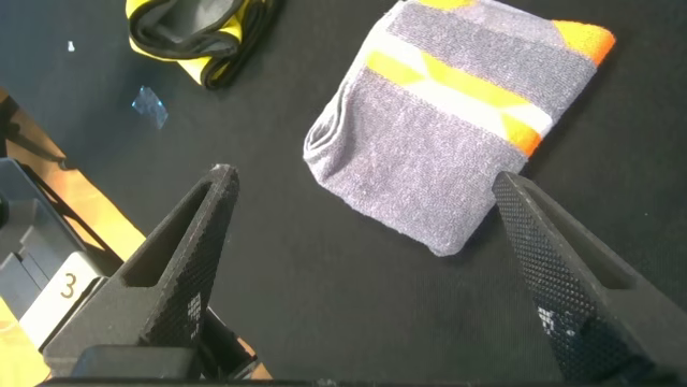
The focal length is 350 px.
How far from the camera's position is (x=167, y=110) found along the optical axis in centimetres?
43.9

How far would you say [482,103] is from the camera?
26.7cm

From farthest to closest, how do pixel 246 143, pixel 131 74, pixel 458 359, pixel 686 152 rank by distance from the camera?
pixel 131 74 > pixel 246 143 > pixel 458 359 > pixel 686 152

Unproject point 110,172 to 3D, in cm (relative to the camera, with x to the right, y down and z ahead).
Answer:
(-31.8, -3.4, 47.5)

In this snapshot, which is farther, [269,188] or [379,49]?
[269,188]

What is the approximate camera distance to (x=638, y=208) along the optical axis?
0.267m

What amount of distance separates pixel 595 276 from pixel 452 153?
19.3cm

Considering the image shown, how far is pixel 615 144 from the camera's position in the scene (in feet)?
0.890

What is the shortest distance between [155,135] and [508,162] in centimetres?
41.3

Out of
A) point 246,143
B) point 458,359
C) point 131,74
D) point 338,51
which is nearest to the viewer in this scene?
point 458,359

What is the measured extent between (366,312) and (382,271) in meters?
0.045

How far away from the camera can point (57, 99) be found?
0.511 metres

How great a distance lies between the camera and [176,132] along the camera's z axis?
1.423 ft

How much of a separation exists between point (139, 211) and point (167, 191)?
0.191 feet

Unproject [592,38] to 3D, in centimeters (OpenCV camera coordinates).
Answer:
(18.5, -11.7, 25.4)

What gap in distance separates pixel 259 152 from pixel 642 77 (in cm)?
34.9

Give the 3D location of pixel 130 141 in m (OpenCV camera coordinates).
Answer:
(-0.281, -0.075, 0.462)

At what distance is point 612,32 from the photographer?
0.269 meters

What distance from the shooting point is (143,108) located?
45.3cm

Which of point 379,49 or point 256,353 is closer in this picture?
point 379,49

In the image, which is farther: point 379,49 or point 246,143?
point 246,143

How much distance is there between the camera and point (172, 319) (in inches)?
3.04

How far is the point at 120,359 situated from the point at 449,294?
0.299 metres
